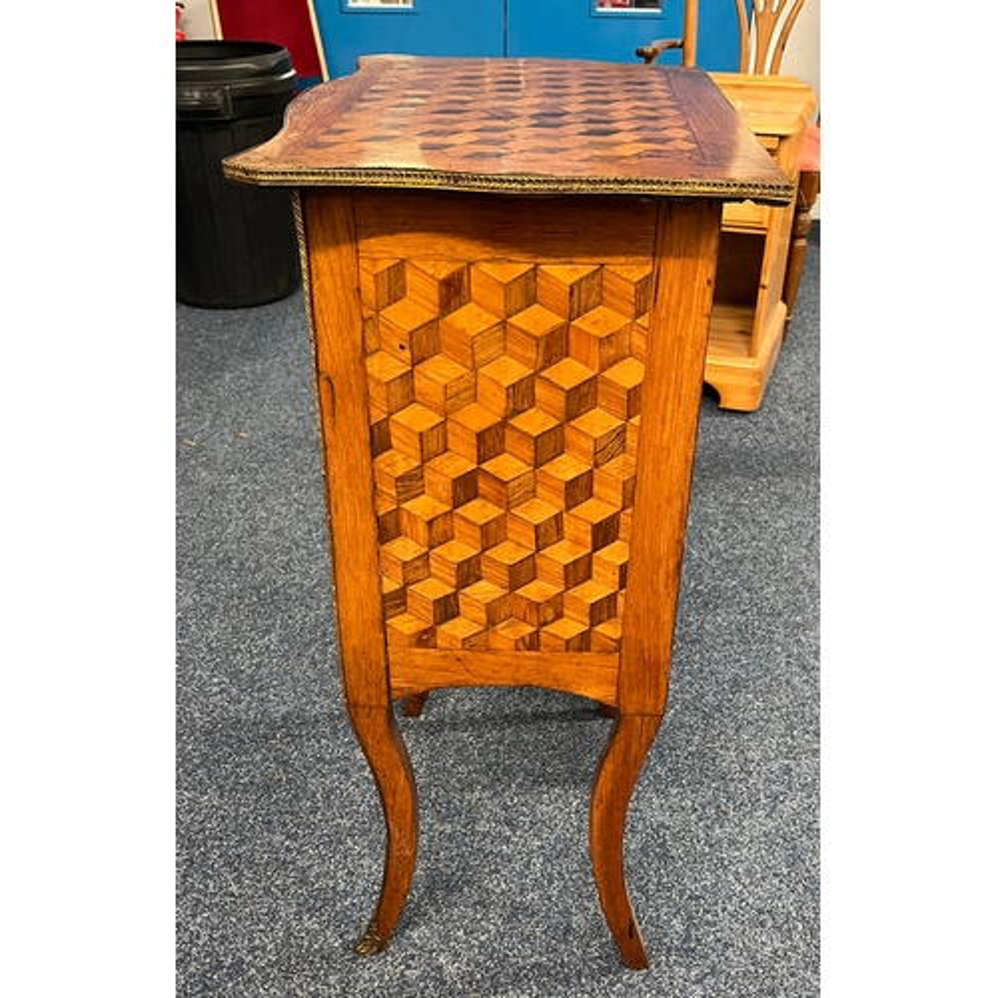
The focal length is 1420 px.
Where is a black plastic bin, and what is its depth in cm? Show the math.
Location: (220, 208)
Edges: (228, 42), (234, 306)
Apparent span = sqrt((234 - 228)**2 + (306 - 42)**2) = 264 px
Actual span ~ 59.0 cm
Distance = focal length * actual span / apparent span = 1420 * 59.0 / 264 = 317.3 cm
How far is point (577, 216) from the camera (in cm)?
115.7
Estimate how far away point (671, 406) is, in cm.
122.7
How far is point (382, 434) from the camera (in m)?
1.257
